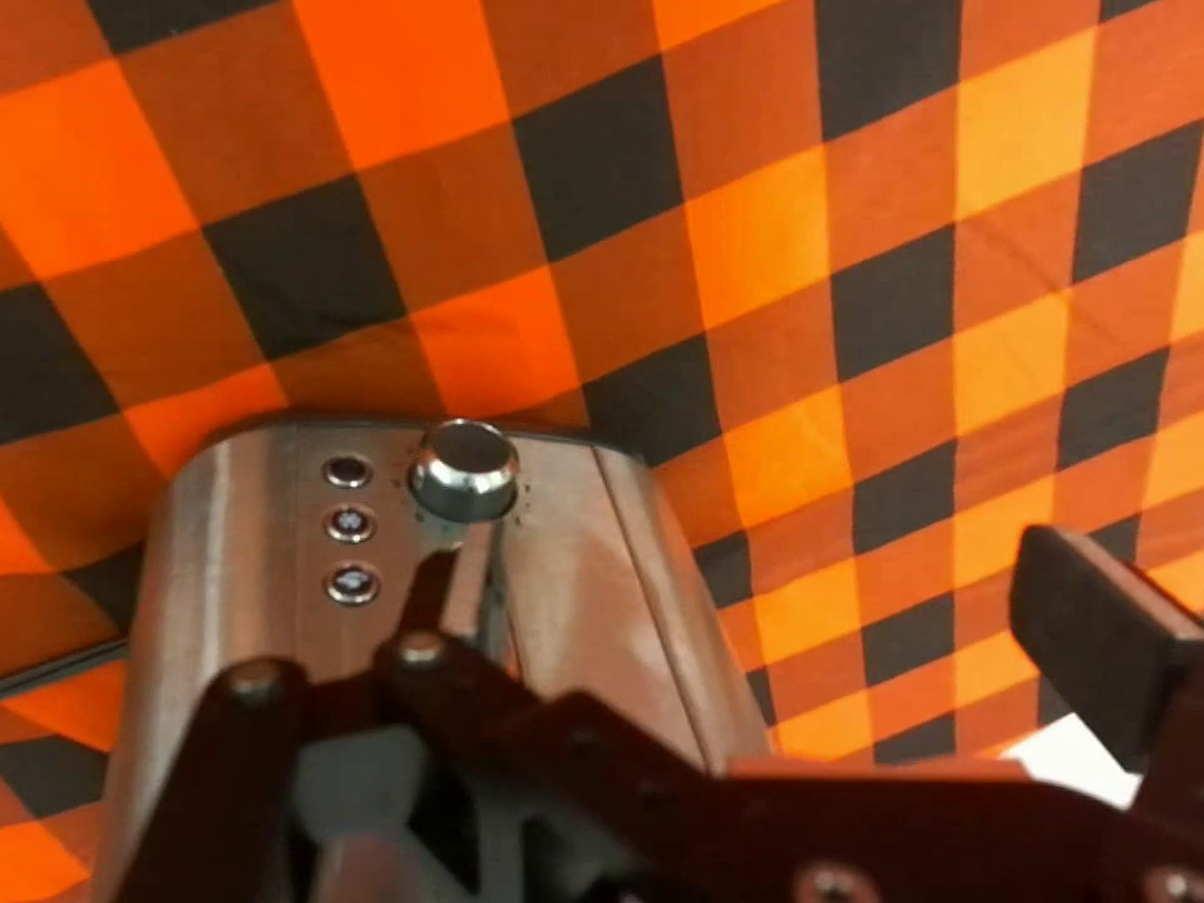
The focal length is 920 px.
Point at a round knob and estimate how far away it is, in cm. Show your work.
Location: (465, 470)
Endpoints: (411, 469), (518, 475)
Apparent size = √((518 - 411)² + (475 - 469)²) = 107 px
Real size ≈ 2.6 cm
Distance = focal length × real size / apparent size = 920 × 2.6 / 107 = 22.4 cm
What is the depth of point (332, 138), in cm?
21.2
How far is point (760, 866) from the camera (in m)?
0.074
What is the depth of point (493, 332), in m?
0.250
